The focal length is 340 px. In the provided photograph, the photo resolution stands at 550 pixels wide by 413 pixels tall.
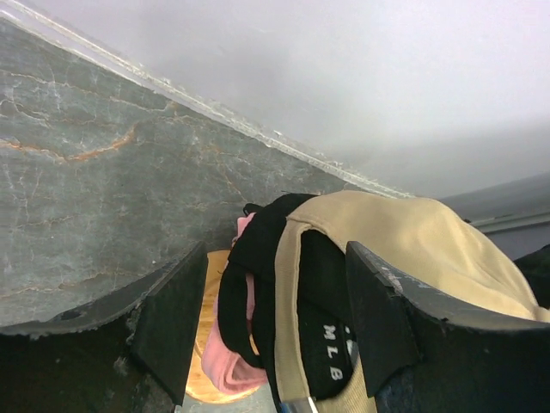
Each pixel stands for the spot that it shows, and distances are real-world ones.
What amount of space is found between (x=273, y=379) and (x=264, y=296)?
0.042m

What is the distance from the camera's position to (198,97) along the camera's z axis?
1.318ft

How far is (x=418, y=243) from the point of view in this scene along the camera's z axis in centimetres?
17.8

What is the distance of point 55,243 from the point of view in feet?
0.968

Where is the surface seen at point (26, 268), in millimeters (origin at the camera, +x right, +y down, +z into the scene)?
(-213, 53, 278)

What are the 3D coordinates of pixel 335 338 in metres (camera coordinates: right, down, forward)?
(0.028, 0.067, 0.168)

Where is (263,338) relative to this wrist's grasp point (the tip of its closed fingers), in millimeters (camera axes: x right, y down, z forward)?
(-7, 51, 28)

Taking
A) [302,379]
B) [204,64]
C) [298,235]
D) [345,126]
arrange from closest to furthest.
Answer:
[302,379]
[298,235]
[204,64]
[345,126]

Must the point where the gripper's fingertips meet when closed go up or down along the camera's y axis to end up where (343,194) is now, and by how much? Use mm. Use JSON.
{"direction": "up", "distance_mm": 27}

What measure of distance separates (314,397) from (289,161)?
365 millimetres

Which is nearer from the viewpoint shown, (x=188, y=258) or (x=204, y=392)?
(x=188, y=258)

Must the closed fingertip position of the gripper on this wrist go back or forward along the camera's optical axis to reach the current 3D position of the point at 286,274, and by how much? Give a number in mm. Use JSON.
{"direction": "forward", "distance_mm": 28}

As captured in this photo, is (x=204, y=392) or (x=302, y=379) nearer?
(x=302, y=379)

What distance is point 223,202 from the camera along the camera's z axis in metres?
0.411

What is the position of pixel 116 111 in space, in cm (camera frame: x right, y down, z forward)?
(-17.6, -10.1, 35.7)

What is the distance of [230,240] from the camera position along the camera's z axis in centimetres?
40.4

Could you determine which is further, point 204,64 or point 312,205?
point 204,64

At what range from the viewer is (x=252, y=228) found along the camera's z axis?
22.2cm

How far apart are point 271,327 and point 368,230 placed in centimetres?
7.5

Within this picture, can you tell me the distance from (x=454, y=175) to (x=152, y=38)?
0.491 m

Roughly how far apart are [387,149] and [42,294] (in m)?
0.437

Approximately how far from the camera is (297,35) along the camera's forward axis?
31.4 cm

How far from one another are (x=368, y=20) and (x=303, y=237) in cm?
21.9

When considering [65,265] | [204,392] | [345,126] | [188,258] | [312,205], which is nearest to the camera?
[188,258]

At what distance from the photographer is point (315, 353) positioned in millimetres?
167

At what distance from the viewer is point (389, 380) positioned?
0.089 meters

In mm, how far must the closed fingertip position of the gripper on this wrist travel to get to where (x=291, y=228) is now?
47
